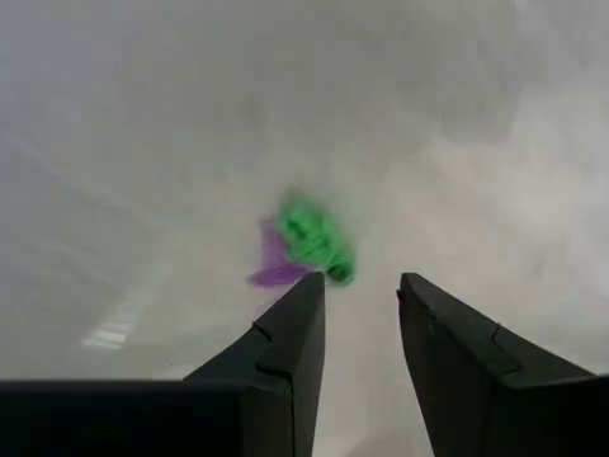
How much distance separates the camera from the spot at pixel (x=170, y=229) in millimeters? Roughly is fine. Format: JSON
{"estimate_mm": 151}
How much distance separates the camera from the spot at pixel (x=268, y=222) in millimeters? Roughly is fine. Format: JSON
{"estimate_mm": 145}
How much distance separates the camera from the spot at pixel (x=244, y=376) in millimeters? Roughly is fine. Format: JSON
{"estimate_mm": 59}
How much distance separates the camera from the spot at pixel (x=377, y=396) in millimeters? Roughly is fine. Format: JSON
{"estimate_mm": 190}
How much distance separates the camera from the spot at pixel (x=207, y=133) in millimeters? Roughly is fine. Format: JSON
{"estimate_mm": 131}
